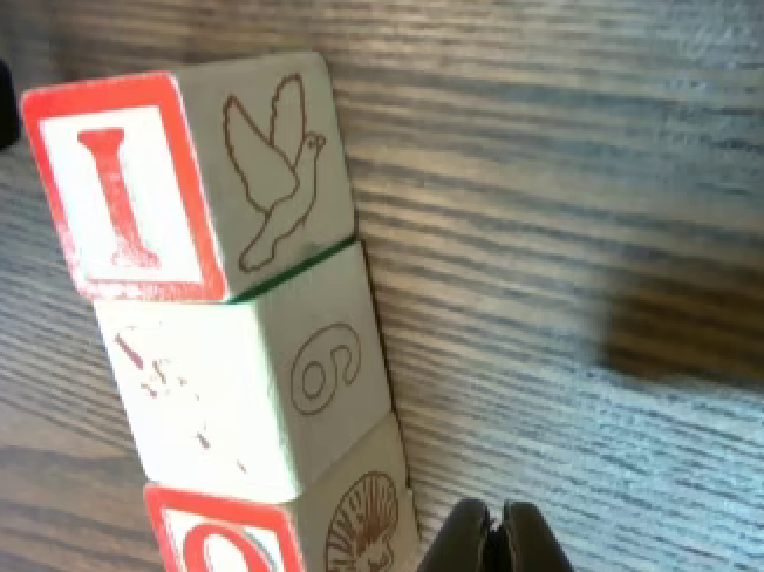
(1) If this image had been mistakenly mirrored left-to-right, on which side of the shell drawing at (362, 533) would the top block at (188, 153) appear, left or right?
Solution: right
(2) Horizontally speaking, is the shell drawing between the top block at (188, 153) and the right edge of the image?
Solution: yes
